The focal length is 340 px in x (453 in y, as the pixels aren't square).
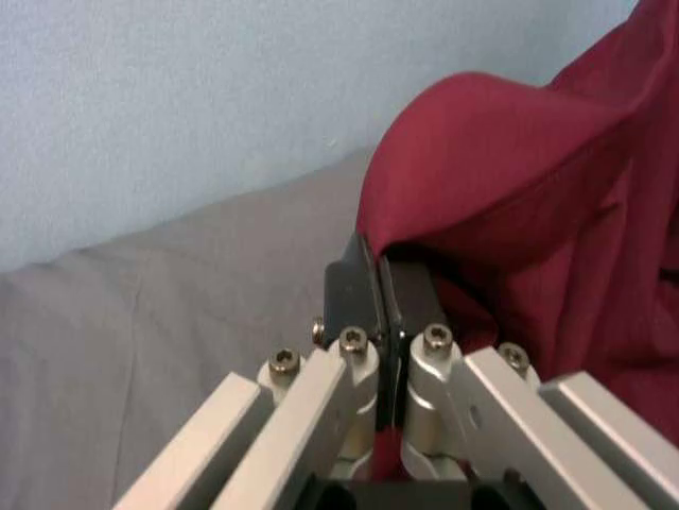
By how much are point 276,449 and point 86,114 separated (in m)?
0.443

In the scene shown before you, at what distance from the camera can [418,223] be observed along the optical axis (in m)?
0.126

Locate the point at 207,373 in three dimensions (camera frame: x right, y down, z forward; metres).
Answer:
(-0.093, 0.064, 0.247)

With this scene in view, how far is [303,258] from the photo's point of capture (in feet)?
0.975

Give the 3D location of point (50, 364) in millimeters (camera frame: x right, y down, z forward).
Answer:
(-223, 64, 264)

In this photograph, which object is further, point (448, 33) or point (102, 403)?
point (448, 33)

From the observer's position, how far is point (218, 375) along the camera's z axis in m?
0.245

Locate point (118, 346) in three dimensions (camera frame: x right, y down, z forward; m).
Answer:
(-0.171, 0.053, 0.267)

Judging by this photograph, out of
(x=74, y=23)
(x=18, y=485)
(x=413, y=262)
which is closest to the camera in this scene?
(x=413, y=262)

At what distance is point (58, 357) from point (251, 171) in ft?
0.895

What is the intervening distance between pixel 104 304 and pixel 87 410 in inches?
3.31

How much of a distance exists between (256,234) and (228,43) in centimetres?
18.8

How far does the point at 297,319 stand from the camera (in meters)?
0.267

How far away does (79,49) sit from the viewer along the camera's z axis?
14.01 inches

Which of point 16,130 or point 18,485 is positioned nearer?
point 18,485

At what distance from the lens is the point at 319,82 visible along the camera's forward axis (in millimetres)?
448

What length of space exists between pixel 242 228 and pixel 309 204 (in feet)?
0.225

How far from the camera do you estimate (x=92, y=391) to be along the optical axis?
0.247 meters

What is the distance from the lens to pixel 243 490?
5.9 cm

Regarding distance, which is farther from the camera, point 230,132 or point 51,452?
point 230,132

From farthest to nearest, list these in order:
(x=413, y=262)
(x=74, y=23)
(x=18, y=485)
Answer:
(x=74, y=23)
(x=18, y=485)
(x=413, y=262)

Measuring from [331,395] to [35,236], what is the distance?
511 mm

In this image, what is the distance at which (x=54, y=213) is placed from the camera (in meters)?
0.418
